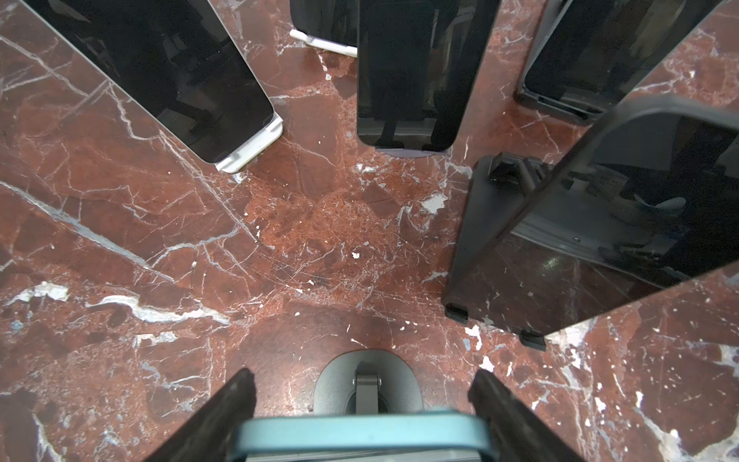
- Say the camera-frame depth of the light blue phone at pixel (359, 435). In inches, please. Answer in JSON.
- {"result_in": 2.5}
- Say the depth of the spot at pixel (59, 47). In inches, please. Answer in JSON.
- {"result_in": 10.5}
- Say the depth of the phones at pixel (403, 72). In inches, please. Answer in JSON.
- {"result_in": 6.1}
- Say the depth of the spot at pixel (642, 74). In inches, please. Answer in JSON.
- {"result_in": 7.0}
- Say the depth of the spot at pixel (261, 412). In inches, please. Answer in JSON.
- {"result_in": 7.9}
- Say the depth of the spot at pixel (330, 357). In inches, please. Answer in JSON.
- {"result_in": 8.1}
